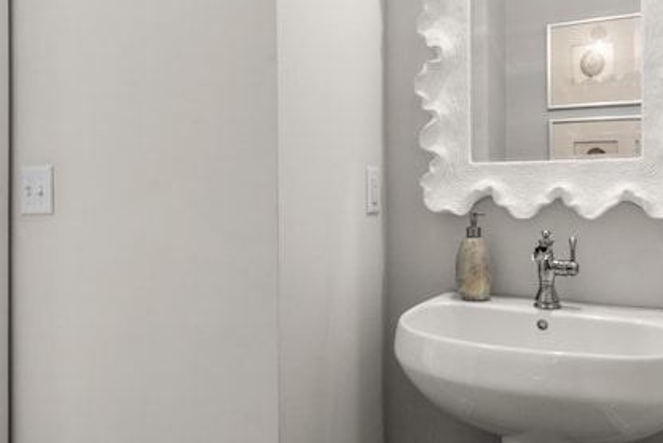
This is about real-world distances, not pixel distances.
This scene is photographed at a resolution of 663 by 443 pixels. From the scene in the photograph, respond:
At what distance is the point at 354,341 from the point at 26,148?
2.98 feet

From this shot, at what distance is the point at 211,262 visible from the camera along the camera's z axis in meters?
1.13

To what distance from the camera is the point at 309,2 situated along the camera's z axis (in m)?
1.20

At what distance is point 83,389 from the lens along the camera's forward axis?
129 cm

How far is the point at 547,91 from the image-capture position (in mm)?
1487

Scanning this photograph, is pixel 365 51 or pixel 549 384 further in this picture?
pixel 365 51

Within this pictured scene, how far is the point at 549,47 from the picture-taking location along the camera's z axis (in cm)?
148

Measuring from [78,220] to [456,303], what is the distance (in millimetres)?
880

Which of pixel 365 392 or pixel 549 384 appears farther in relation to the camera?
pixel 365 392

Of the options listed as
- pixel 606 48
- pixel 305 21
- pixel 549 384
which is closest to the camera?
pixel 549 384

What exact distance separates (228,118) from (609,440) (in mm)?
894

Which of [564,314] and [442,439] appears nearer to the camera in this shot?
[564,314]

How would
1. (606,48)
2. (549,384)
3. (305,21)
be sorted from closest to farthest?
(549,384) → (305,21) → (606,48)

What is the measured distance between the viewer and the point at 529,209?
1441 millimetres

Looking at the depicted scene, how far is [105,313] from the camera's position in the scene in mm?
1254

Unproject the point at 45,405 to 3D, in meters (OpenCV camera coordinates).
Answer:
(-0.66, 0.42, 1.34)

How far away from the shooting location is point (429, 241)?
1.61 metres

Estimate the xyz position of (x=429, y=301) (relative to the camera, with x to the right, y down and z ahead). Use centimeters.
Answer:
(23, 19, 140)

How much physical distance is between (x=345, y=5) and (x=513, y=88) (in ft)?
1.59

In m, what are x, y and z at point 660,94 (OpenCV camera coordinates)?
(0.72, -0.28, 1.32)

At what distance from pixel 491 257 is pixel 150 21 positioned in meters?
1.00

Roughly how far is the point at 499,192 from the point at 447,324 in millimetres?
357

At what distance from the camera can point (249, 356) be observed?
3.63ft
